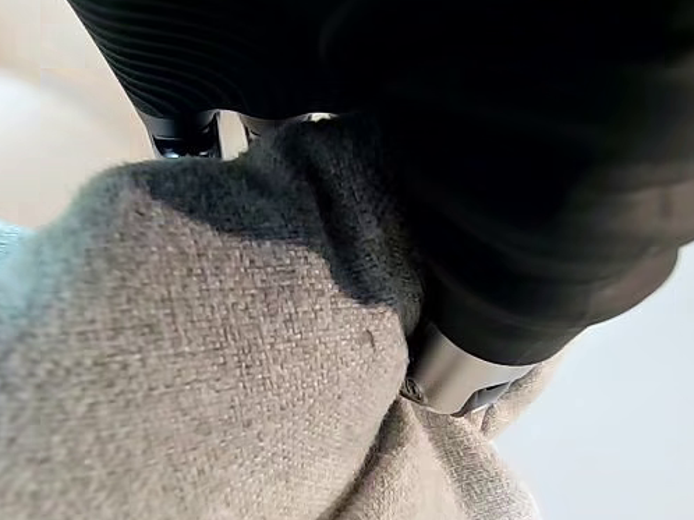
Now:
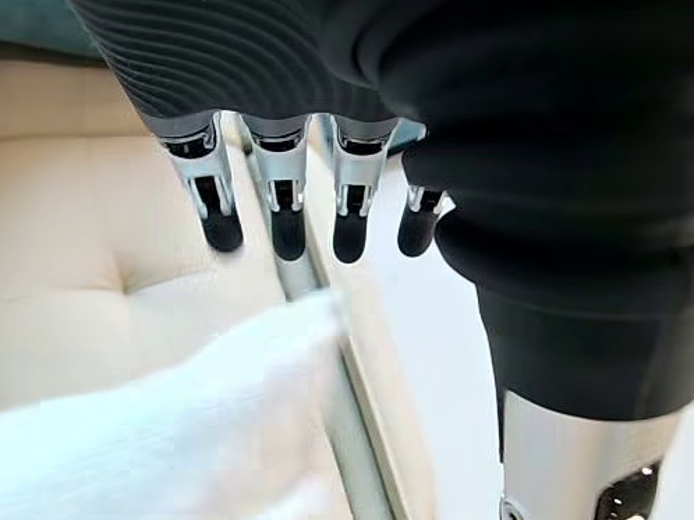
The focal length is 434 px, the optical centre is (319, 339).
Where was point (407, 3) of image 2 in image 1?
on the gripper
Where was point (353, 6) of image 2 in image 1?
on the gripper
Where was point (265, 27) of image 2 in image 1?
on the gripper
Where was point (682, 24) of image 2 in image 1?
on the gripper
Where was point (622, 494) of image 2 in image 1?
on the gripper
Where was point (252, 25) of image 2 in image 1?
on the gripper
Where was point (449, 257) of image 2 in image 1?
on the gripper
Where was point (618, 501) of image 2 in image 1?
on the gripper
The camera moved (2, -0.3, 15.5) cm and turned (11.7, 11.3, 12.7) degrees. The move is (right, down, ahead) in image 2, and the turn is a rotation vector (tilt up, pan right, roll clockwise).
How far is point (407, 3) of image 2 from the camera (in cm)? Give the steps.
Match in image 1: it moves with the camera, so can't triangulate
Depth ≈ 4.5 cm
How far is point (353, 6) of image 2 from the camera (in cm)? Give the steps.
Match in image 1: it moves with the camera, so can't triangulate
Depth ≈ 5.0 cm
